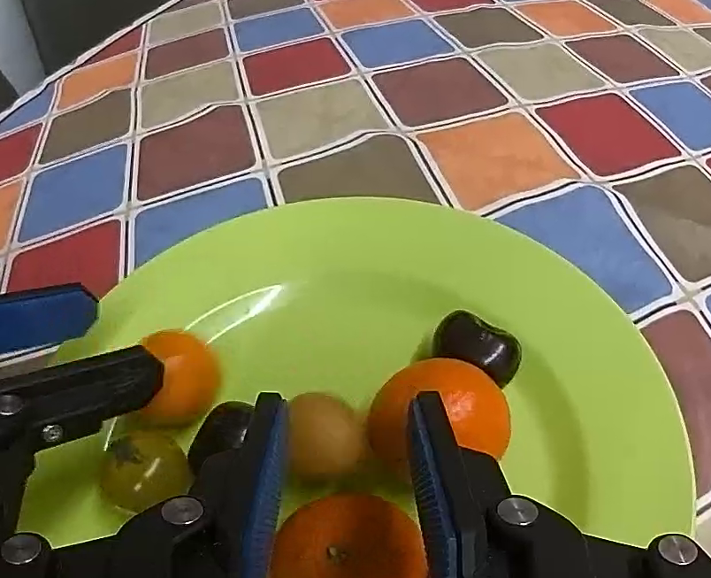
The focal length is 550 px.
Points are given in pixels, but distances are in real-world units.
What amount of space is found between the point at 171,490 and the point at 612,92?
0.323 meters

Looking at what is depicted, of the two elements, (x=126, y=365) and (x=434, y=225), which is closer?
(x=126, y=365)

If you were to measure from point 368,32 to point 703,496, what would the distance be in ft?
1.195

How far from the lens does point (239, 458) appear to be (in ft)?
0.311

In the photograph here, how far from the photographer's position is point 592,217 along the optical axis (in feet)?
0.762

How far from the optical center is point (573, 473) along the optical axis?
0.494 feet

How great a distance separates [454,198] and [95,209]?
0.188 meters

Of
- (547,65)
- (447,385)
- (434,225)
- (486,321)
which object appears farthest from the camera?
(547,65)

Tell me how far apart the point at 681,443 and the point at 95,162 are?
0.327 meters

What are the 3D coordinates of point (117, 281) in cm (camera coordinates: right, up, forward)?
(-10.9, 0.3, 23.4)

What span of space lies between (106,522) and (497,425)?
4.89 inches

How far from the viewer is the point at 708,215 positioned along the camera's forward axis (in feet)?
0.745

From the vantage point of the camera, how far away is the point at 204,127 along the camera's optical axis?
0.310 m

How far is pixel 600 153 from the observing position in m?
0.262

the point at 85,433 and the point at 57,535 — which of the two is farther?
the point at 57,535

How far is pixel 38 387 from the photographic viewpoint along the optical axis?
11.1 cm

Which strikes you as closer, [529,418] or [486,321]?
[529,418]

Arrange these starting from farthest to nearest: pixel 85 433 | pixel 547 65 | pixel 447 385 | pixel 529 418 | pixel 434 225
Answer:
pixel 547 65
pixel 434 225
pixel 529 418
pixel 447 385
pixel 85 433

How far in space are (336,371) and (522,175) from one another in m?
0.138

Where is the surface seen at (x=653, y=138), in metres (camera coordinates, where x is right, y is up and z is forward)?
(0.169, 0.083, 0.269)

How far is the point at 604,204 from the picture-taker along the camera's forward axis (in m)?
0.237

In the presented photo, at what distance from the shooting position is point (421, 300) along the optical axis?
0.199 meters

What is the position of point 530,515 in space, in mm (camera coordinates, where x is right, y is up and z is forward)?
(27, -35, 76)
